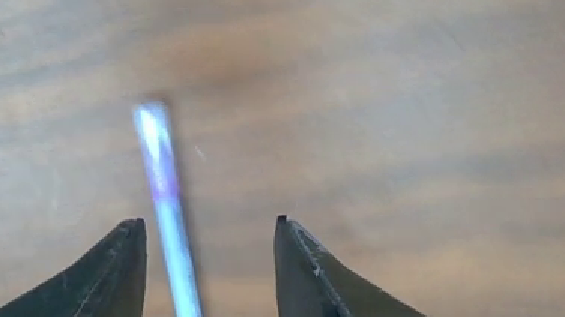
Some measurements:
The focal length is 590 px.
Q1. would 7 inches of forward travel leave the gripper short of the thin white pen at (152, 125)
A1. No.

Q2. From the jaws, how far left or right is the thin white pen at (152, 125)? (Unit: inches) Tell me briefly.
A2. Around 0.9 inches to the left.

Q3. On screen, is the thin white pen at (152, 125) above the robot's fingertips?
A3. Yes.

